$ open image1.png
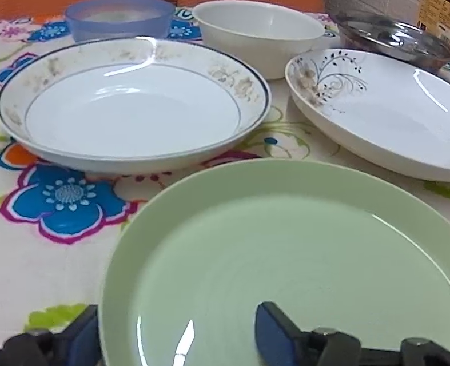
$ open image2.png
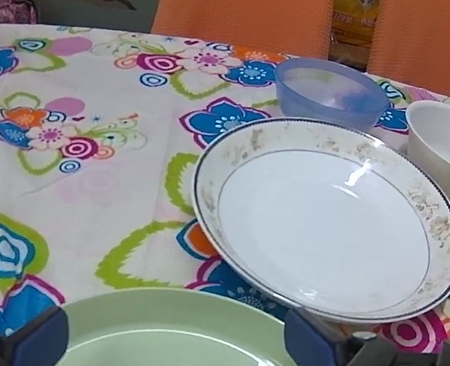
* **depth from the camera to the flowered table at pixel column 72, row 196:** 26.5 centimetres
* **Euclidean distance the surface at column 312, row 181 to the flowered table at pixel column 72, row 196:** 16.6 centimetres
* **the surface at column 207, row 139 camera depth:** 33.5 centimetres
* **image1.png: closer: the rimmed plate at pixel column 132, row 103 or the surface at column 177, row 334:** the surface at column 177, row 334
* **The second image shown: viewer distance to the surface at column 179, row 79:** 40.8 centimetres
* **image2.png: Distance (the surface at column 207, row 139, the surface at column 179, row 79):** 10.4 centimetres
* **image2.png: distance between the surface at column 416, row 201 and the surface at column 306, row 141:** 9.3 centimetres
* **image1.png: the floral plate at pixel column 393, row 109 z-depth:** 35.0 centimetres
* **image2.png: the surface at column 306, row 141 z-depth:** 31.6 centimetres
